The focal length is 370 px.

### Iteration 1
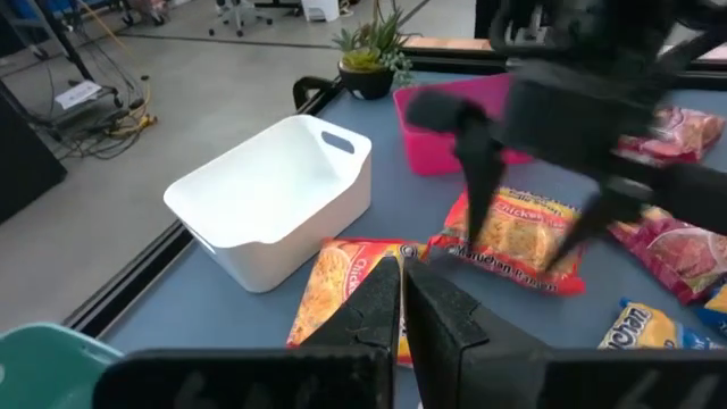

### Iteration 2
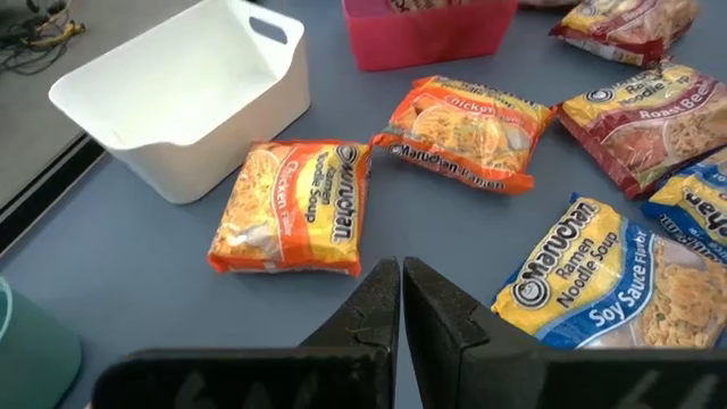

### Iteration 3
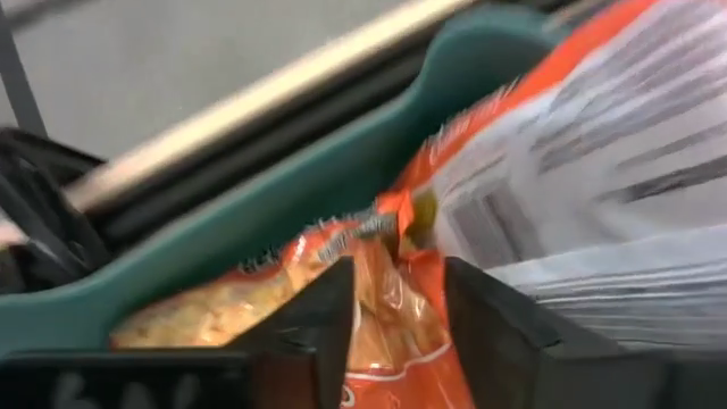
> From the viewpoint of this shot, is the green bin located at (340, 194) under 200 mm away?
Yes.
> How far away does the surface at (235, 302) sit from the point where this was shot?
The camera is 129 mm from the surface at (235, 302).
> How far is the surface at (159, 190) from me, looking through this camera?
It's about 160 mm away.
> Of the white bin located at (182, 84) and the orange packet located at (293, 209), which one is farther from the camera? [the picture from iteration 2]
Farther: the white bin
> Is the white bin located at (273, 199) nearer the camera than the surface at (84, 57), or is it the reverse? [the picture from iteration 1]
the white bin located at (273, 199)
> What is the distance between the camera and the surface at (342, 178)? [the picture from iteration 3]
It's roughly 135 mm from the lens.
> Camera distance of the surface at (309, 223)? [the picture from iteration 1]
Its depth is about 359 mm.
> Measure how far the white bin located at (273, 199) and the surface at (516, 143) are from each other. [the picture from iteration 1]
Roughly 346 mm in a straight line.
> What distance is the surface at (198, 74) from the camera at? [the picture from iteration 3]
Around 1081 mm.
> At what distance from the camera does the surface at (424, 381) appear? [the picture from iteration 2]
The surface at (424, 381) sits about 80 mm away.
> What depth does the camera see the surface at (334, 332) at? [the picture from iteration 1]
Maybe 63 mm.
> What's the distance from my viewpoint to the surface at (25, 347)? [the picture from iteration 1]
Depth: 271 mm.
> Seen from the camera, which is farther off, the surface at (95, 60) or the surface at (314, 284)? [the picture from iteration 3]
The surface at (95, 60) is farther.
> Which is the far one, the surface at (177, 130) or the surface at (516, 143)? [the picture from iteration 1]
The surface at (177, 130) is more distant.
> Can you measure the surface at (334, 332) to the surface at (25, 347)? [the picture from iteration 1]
I get 334 mm.
